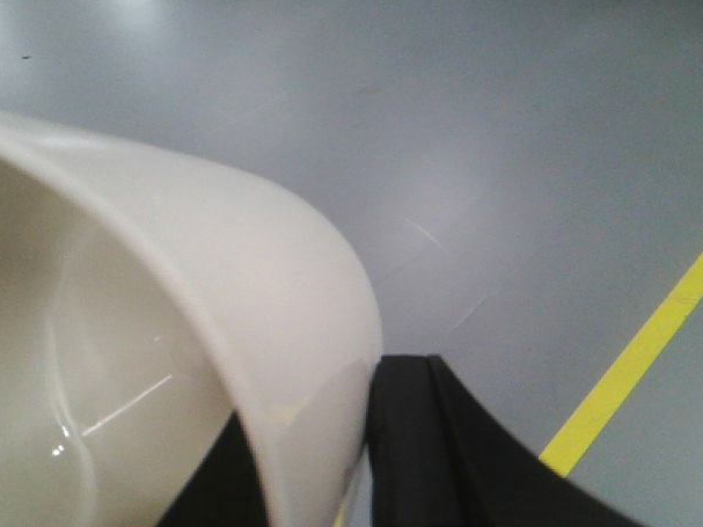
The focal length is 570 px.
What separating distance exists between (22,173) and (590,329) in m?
1.209

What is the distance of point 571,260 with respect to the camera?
4.283ft

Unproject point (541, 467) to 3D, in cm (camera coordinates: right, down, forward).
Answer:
(2.7, 2.9, 8.4)

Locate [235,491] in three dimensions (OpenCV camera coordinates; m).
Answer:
(-0.015, 0.030, 0.077)

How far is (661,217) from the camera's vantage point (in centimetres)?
134.9

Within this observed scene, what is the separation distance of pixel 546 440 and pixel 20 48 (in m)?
2.283

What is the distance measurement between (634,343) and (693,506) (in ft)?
1.015

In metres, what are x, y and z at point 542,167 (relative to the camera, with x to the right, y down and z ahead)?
(0.497, -0.251, 1.493)

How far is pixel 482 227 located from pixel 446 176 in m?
0.198

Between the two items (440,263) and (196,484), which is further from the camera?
(440,263)

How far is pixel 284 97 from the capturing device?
1811 millimetres

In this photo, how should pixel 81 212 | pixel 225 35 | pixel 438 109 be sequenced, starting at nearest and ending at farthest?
1. pixel 81 212
2. pixel 438 109
3. pixel 225 35

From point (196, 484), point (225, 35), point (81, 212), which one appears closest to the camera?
point (196, 484)

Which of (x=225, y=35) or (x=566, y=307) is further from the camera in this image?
(x=225, y=35)

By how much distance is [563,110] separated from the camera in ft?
5.317

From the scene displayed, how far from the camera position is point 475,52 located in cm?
184.3

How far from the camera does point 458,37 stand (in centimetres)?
190.6

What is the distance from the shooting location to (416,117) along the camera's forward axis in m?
1.676

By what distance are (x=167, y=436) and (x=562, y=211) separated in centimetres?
136.5

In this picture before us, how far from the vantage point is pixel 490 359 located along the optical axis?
1179mm

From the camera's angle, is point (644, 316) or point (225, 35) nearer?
point (644, 316)

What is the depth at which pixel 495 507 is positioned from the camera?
0.230 feet

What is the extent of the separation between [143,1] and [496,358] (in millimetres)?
2052
